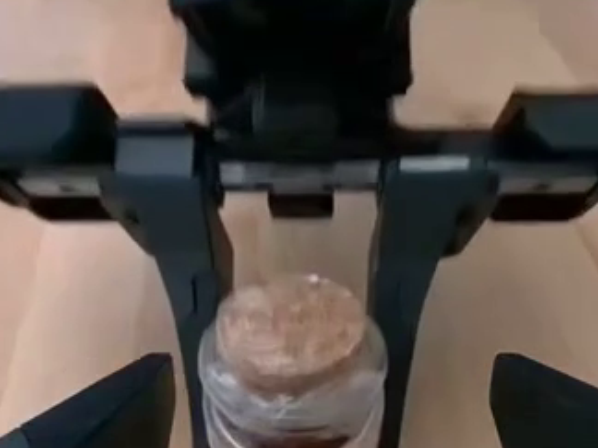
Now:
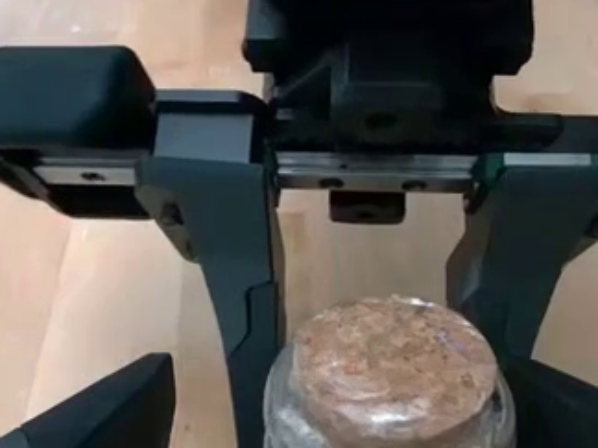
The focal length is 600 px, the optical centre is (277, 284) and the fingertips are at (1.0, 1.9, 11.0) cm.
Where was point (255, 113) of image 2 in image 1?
[195, 135]
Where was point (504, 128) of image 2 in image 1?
[393, 141]
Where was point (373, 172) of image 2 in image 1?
[298, 177]
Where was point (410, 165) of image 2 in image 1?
[328, 170]
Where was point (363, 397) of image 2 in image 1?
[265, 349]
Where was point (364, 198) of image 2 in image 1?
[291, 198]
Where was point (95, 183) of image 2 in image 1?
[67, 194]
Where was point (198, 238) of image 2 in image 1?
[152, 237]
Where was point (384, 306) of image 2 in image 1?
[288, 283]
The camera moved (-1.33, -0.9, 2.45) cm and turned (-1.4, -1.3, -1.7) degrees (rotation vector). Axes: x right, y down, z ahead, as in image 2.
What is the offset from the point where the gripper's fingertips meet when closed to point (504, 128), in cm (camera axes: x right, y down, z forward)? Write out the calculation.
Same point in image 1: (393, 141)
Lens distortion: small
Without the rotation = (393, 141) rotated by (1.4, 1.3, 1.7) degrees = (412, 128)
Disparity in x = 412 − 504 = -92 px
Pixels from centre = 412 − 277 = 135 px
Depth = (focal length × move right − pixels from centre × move ahead) / disparity = (600 × (-1.33) − 135 × 2.45) / (-92) = (-798 − 330.75) / (-92) = -1128.75 / (-92) = 12.3 cm
Right of the camera = (x − centre x) × depth / focal length = (504 − 277) × 12.3 / 600 = 4.7 cm
Down from the camera = (y − centre y) × depth / focal length = (128 − 284) × 12.3 / 600 = -3.2 cm
Offset = (right, down, depth) − fingertips = (4.7, -3.2, 12.3) − (1.0, 1.9, 11.0) = (3.7, -5.1, 1.3) cm
Between the fingers? no
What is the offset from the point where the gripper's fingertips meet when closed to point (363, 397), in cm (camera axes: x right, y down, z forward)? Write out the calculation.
Same point in image 1: (265, 349)
Lens distortion: small
Without the rotation = (265, 349) rotated by (1.4, 1.3, 1.7) degrees = (277, 334)
Disparity in x = 277 − 363 = -86 px
Pixels from centre = 277 − 277 = 0 px
Depth = (focal length × move right − pixels from centre × move ahead) / disparity = (600 × (-1.33) − 0 × 2.45) / (-86) = (-798 − 0) / (-86) = -798 / (-86) = 9.3 cm
Right of the camera = (x − centre x) × depth / focal length = (363 − 277) × 9.3 / 600 = 1.3 cm
Down from the camera = (y − centre y) × depth / focal length = (397 − 284) × 9.3 / 600 = 1.8 cm
Offset = (right, down, depth) − fingertips = (1.3, 1.8, 9.3) − (1.0, 1.9, 11.0) = (0.3, -0.1, -1.7) cm
Between the fingers? yes
